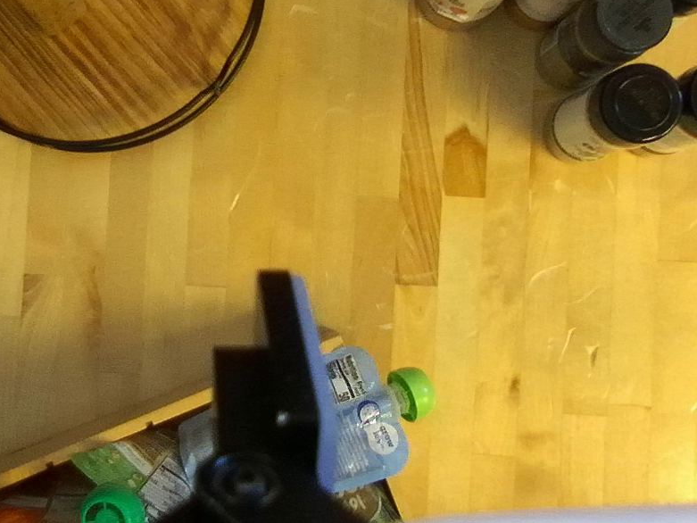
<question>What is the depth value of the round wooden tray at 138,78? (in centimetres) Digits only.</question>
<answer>60.6</answer>
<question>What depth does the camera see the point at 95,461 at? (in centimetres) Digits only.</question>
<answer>52.3</answer>
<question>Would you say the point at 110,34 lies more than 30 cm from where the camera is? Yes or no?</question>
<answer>yes</answer>
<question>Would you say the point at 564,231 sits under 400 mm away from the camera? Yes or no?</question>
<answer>no</answer>
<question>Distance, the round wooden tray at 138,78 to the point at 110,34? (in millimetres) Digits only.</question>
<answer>35</answer>
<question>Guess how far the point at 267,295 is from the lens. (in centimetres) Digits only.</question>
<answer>13.5</answer>
